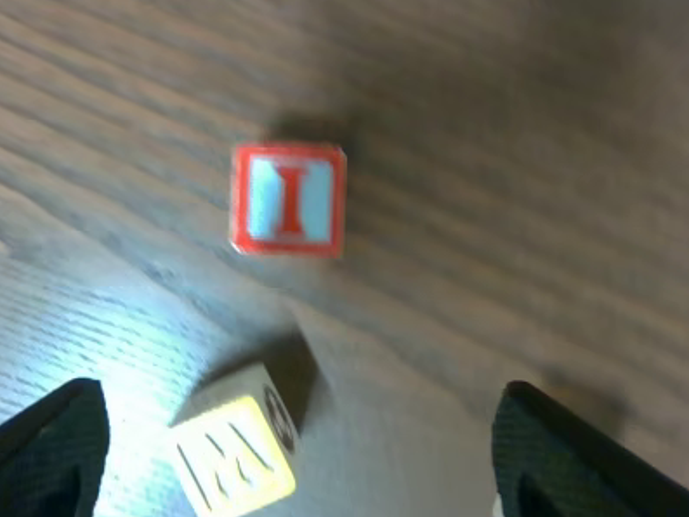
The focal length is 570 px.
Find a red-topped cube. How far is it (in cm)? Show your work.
Pixel: (288, 174)
Opposite edges: (231, 197), (344, 200)
Size in the image = sqrt((344 - 231)**2 + (200 - 197)**2) = 113 px
Real size ~ 3.2 cm
Distance = focal length * real size / size in the image = 570 * 3.2 / 113 = 16.1 cm
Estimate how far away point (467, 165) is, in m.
0.187
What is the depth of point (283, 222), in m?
0.157
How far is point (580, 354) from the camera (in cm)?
18.7
